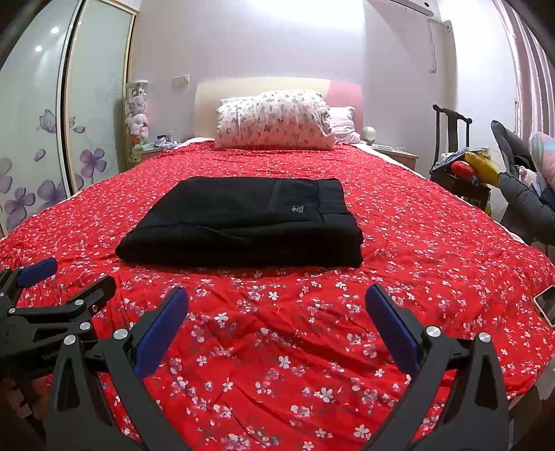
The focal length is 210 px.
- pixel (x=218, y=388) distance to camera: 4.3 inches.
- pixel (x=126, y=226) depth estimate: 13.3 inches.
- farther target (pixel (x=337, y=110), pixel (x=191, y=277)): Pixel (x=337, y=110).
